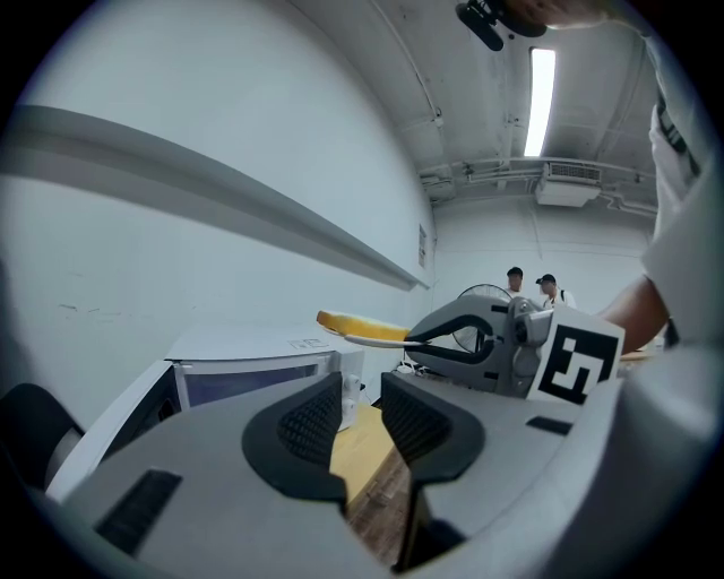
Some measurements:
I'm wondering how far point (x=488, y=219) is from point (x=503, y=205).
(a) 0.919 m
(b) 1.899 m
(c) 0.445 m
(c) 0.445 m
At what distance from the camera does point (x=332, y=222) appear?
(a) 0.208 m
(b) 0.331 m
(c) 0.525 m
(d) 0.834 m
(d) 0.834 m
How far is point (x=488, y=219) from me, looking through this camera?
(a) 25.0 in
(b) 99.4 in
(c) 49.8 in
(b) 99.4 in
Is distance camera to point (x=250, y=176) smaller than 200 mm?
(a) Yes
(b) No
(b) No
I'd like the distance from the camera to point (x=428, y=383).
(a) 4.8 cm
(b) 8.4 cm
(b) 8.4 cm
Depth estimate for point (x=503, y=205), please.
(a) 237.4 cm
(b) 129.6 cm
(a) 237.4 cm
